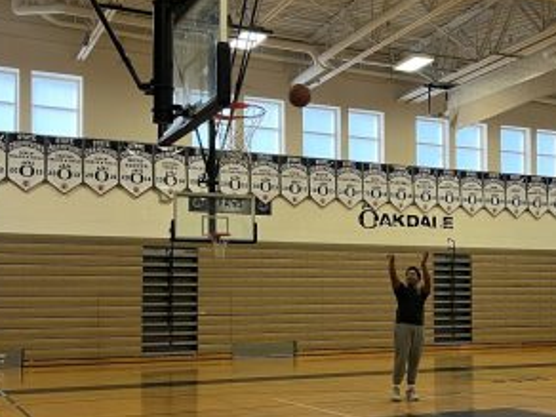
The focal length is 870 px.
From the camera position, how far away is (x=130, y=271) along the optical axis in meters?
19.2

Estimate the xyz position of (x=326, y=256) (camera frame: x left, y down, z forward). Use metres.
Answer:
(-1.16, 1.13, 20.70)

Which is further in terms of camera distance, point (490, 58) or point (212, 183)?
point (490, 58)

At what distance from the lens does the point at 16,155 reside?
1876 centimetres

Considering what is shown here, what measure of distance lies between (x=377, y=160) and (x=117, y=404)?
1260 cm

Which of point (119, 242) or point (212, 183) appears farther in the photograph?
point (119, 242)

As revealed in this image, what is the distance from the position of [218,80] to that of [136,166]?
14.1 meters

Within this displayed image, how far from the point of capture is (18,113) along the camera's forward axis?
19132mm

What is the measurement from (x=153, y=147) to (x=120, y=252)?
8.03ft

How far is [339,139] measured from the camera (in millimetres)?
21635

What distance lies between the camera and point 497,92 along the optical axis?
20.1 meters

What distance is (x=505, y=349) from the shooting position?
70.3 feet

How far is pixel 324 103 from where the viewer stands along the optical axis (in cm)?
2151

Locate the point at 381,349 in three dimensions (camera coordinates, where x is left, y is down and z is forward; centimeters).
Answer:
(-250, 341, 2079)

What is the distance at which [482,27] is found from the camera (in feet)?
61.3

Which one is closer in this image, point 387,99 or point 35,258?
point 35,258

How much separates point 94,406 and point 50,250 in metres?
8.57

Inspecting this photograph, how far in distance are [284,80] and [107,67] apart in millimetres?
4061

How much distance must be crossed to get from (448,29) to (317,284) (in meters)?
6.52

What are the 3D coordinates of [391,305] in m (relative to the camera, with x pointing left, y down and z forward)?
(-2.76, 2.37, 21.02)

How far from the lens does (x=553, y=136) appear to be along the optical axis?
23.8 meters
